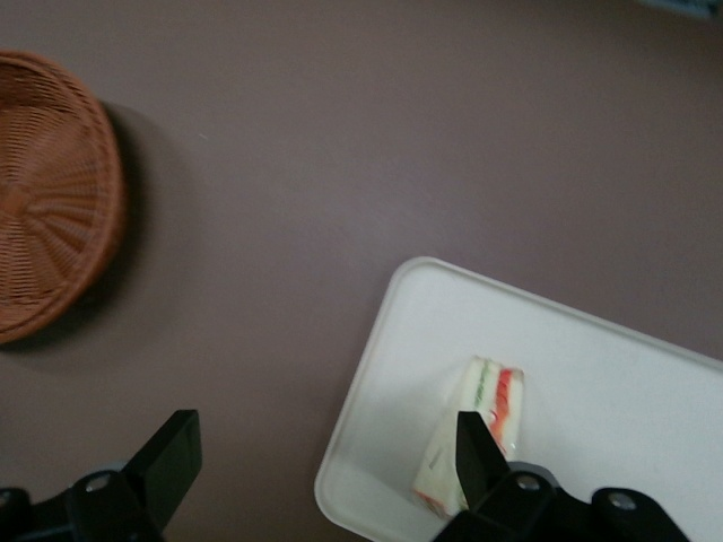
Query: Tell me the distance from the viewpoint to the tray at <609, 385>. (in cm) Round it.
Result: 39 cm
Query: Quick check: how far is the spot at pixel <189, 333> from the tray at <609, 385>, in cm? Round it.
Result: 40 cm
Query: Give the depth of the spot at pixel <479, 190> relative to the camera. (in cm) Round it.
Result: 42 cm
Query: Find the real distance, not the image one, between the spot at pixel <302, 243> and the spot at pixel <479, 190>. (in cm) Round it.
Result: 18 cm
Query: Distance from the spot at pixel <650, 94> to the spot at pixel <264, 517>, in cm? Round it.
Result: 54 cm
